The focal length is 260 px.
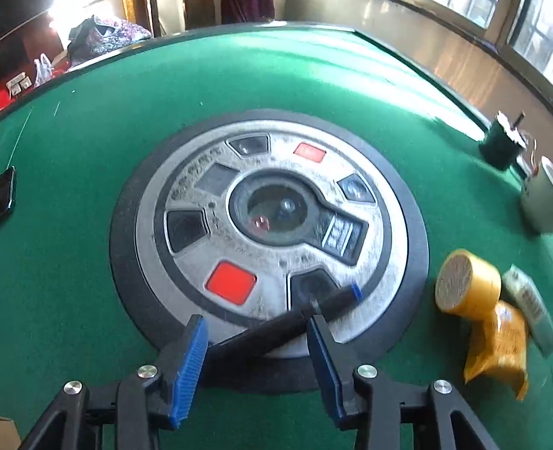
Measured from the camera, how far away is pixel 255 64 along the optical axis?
0.989 ft

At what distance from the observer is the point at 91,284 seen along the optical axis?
13.3 cm

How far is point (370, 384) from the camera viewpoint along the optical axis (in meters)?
0.06

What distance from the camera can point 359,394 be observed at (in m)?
0.06

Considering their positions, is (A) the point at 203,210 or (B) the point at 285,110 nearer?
(A) the point at 203,210

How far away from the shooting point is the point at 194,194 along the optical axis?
174 millimetres

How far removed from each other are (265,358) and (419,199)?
0.17m

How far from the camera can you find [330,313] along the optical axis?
0.13m

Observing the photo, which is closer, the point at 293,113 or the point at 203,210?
the point at 203,210

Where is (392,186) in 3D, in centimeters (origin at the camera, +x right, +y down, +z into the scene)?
(9.5, -3.3, 20.0)

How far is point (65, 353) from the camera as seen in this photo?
10.6cm

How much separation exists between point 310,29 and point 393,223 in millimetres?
482

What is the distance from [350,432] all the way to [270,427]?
0.04 metres

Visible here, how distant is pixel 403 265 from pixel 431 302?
0.107ft

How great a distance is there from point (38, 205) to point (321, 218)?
23.5cm

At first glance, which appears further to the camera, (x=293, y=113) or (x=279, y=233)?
(x=293, y=113)

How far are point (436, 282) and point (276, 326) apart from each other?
0.375 ft

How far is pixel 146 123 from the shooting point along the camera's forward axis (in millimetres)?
217

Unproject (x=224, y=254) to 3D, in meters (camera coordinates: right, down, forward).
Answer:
(-0.031, 0.017, 0.153)

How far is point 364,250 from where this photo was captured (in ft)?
0.54

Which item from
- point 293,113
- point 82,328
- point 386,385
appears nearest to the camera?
point 386,385

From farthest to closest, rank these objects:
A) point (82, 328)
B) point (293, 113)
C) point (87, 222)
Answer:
point (293, 113) > point (87, 222) > point (82, 328)

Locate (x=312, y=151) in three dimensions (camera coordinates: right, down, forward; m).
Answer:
(0.029, -0.060, 0.209)
